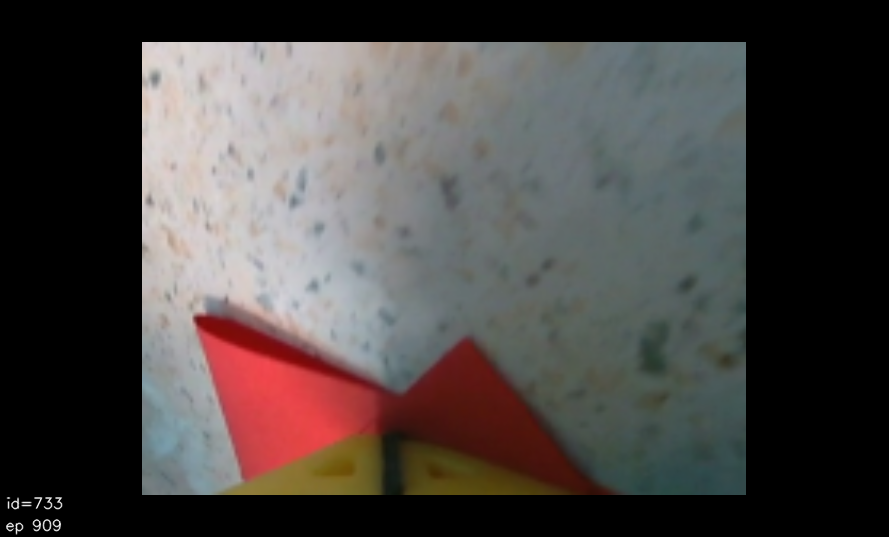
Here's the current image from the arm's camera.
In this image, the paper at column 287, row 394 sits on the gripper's left.
